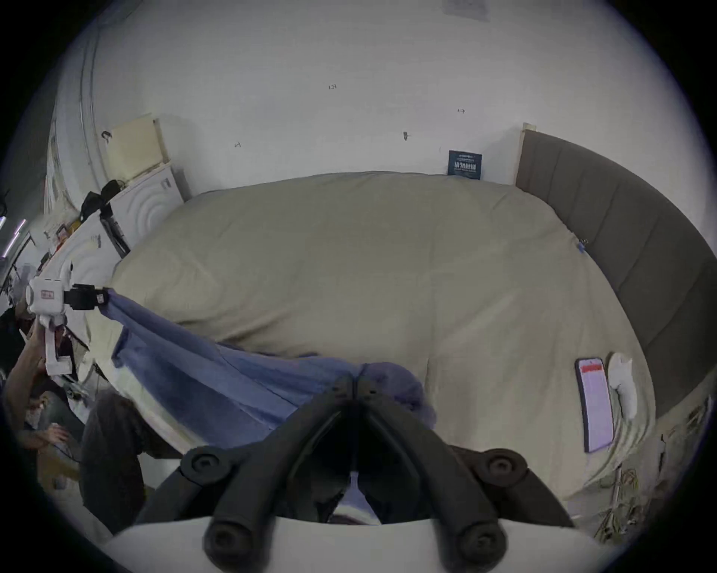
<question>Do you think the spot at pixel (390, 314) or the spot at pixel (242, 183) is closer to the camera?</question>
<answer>the spot at pixel (390, 314)</answer>
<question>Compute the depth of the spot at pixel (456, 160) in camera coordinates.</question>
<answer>86.9 cm</answer>
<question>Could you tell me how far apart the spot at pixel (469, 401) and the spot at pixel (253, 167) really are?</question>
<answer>144.2 cm</answer>
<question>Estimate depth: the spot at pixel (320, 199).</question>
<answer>69.8 cm</answer>
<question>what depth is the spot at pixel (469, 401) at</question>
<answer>22.0 cm</answer>
